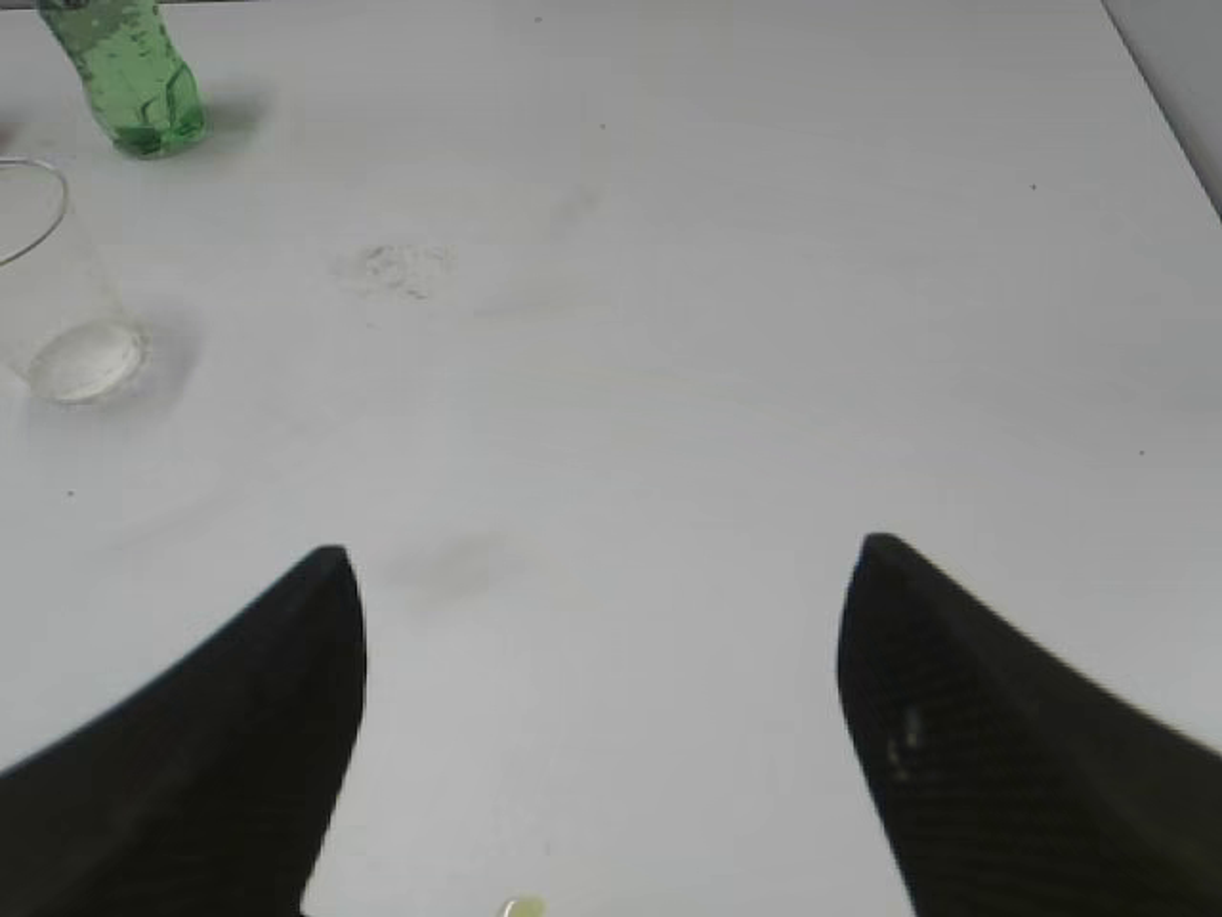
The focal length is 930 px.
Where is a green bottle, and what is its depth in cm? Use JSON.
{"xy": [142, 90], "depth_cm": 53.0}
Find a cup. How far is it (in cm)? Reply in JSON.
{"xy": [69, 342], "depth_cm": 41.9}
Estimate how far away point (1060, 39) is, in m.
0.589
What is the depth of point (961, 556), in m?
0.370
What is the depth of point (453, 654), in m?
0.353
